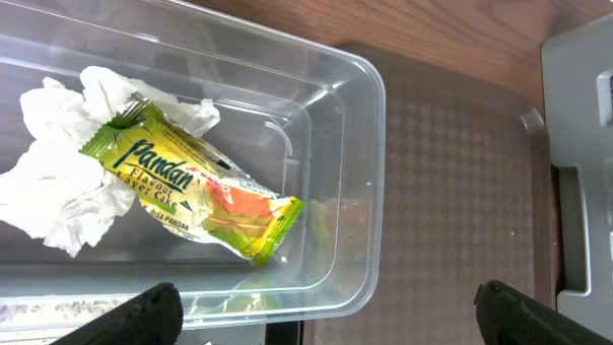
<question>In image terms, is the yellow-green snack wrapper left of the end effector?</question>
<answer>Yes</answer>
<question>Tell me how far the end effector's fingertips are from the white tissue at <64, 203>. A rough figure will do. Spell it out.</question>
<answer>Sixteen centimetres</answer>
